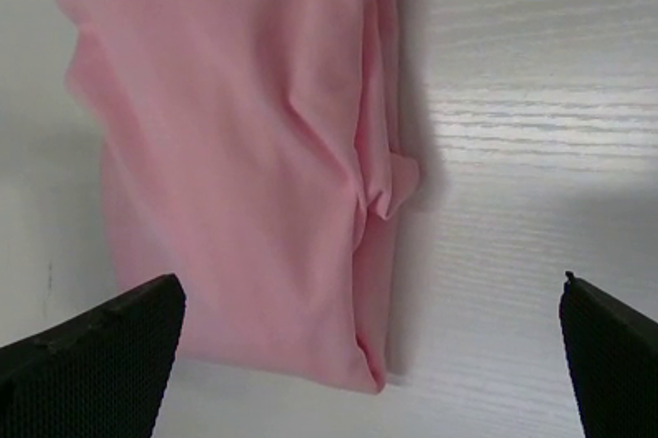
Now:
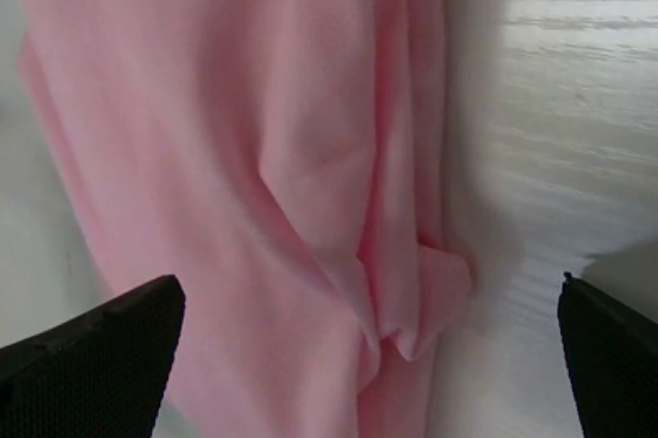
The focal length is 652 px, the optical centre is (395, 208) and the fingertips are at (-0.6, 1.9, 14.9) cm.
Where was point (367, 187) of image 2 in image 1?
[358, 106]
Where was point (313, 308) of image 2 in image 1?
[322, 187]
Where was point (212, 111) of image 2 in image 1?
[260, 63]
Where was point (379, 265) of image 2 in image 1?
[366, 153]
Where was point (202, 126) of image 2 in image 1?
[253, 72]
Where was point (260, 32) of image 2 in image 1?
[291, 17]
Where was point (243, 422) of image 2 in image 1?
[268, 282]
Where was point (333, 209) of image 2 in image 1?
[338, 117]
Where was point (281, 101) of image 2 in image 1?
[306, 54]
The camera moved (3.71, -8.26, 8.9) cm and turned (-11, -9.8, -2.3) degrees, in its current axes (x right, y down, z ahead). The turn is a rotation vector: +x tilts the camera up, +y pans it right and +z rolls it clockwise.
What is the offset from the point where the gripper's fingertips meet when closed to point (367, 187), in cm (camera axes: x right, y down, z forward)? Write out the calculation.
Same point in image 1: (358, 106)
Lens distortion: small
Corrected for the turn = (358, 106) rotated by (11, 9.8, 2.3) degrees = (478, -28)
Parallax in y = -28 - 187 = -215 px
Pixels from centre = -28 - 208 = -236 px
Depth = (focal length * move down - pixels from centre * move ahead) / parallax = (652 * (-8.26) - (-236) * 8.9) / (-215) = (-5385.52 - (-2100.4)) / (-215) = -3285.12 / (-215) = 15.3 cm
Right of the camera = (x - centre x) * depth / focal length = (367 - 395) * 15.3 / 652 = -0.7 cm
Down from the camera = (y - centre y) * depth / focal length = (187 - 208) * 15.3 / 652 = -0.5 cm
Offset = (right, down, depth) - fingertips = (-0.7, -0.5, 15.3) - (-0.6, 1.9, 14.9) = (-0.1, -2.4, 0.4) cm
Between the fingers? no
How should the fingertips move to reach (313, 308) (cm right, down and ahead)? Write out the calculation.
Same point in image 1: (322, 187)
Lens distortion: small
Corrected for the turn = (322, 187) rotated by (11, 9.8, 2.3) degrees = (437, 59)
Parallax in y = 59 - 308 = -249 px
Pixels from centre = 59 - 208 = -149 px
Depth = (focal length * move down - pixels from centre * move ahead) / parallax = (652 * (-8.26) - (-149) * 8.9) / (-249) = (-5385.52 - (-1326.1)) / (-249) = -4059.42 / (-249) = 16.3 cm
Right of the camera = (x - centre x) * depth / focal length = (313 - 395) * 16.3 / 652 = -2.1 cm
Down from the camera = (y - centre y) * depth / focal length = (308 - 208) * 16.3 / 652 = 2.5 cm
Offset = (right, down, depth) - fingertips = (-2.1, 2.5, 16.3) - (-0.6, 1.9, 14.9) = (-1.5, 0.6, 1.4) cm
Between the fingers? maybe
